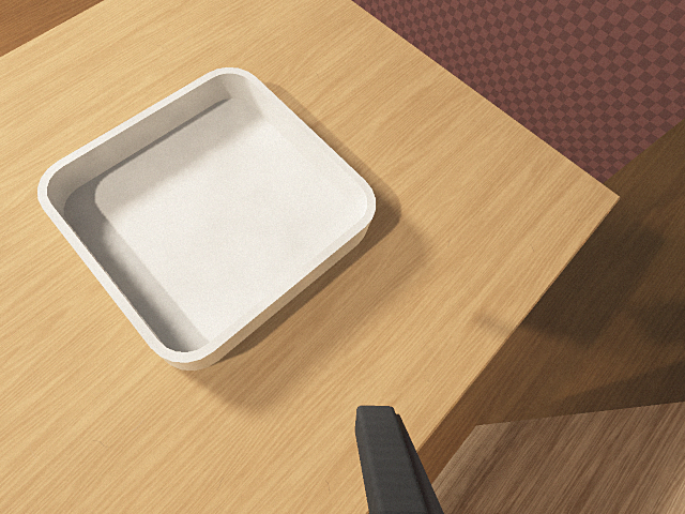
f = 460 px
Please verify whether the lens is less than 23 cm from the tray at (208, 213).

No.

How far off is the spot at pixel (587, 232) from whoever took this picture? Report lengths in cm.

Estimated at 45.0 cm.

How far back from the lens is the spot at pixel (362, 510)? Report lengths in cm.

It's 32.9 cm away.

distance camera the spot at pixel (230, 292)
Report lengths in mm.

Roughly 373 mm.

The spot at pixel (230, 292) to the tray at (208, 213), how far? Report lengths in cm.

Just about 7.7 cm.

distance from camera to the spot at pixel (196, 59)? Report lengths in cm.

Estimated at 46.6 cm.

